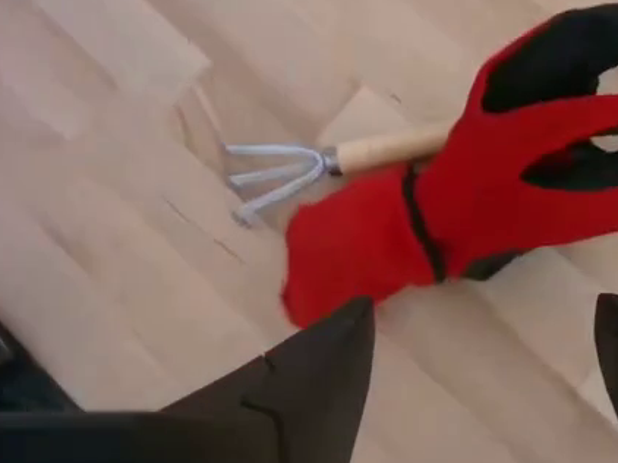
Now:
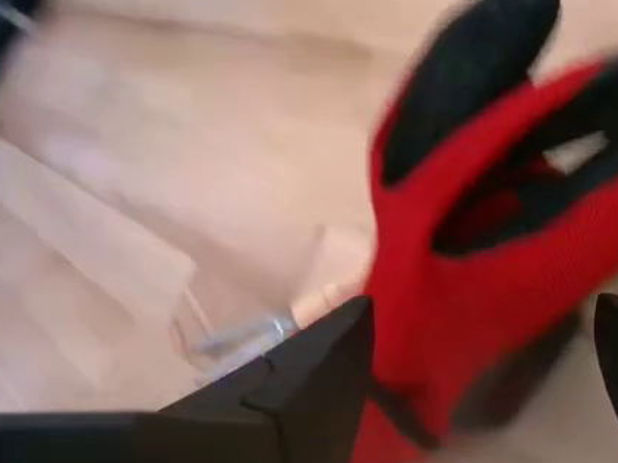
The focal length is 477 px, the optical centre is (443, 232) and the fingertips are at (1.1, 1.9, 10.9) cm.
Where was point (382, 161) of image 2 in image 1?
[484, 90]
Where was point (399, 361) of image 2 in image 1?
[457, 229]
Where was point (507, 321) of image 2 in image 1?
[545, 233]
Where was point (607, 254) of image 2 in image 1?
out of view
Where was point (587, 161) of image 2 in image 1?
out of view
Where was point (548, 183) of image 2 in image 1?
[592, 153]
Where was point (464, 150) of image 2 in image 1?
[562, 122]
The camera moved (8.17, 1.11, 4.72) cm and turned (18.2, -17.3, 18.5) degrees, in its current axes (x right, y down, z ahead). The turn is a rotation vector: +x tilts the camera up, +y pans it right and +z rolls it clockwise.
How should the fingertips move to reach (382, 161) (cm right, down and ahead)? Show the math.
Same point in image 1: (484, 90)
Lens distortion: small
Without the rotation = (484, 90) rotated by (-18.2, 17.3, -18.5) degrees = (606, 211)
Disparity in x = 606 - 382 = 224 px
Pixels from centre = 606 - 443 = 163 px
Depth = (focal length * move right - pixels from centre * move ahead) / disparity = (477 * 8.17 - 163 * 4.72) / 224 = (3897.09 - 769.36) / 224 = 3127.73 / 224 = 14.0 cm
Right of the camera = (x - centre x) * depth / focal length = (382 - 443) * 14.0 / 477 = -1.8 cm
Down from the camera = (y - centre y) * depth / focal length = (161 - 232) * 14.0 / 477 = -2.1 cm
Offset = (right, down, depth) - fingertips = (-1.8, -2.1, 14.0) - (1.1, 1.9, 10.9) = (-2.9, -4.0, 3.1) cm
Between the fingers? no
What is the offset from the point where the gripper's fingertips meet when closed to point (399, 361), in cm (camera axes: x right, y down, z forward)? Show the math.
Same point in image 1: (457, 229)
Lens distortion: small
Without the rotation = (457, 229) rotated by (-18.2, 17.3, -18.5) degrees = (635, 358)
Disparity in x = 635 - 399 = 236 px
Pixels from centre = 635 - 443 = 192 px
Depth = (focal length * move right - pixels from centre * move ahead) / disparity = (477 * 8.17 - 192 * 4.72) / 236 = (3897.09 - 906.24) / 236 = 2990.85 / 236 = 12.7 cm
Right of the camera = (x - centre x) * depth / focal length = (399 - 443) * 12.7 / 477 = -1.2 cm
Down from the camera = (y - centre y) * depth / focal length = (361 - 232) * 12.7 / 477 = 3.4 cm
Offset = (right, down, depth) - fingertips = (-1.2, 3.4, 12.7) - (1.1, 1.9, 10.9) = (-2.3, 1.5, 1.8) cm
Between the fingers? no
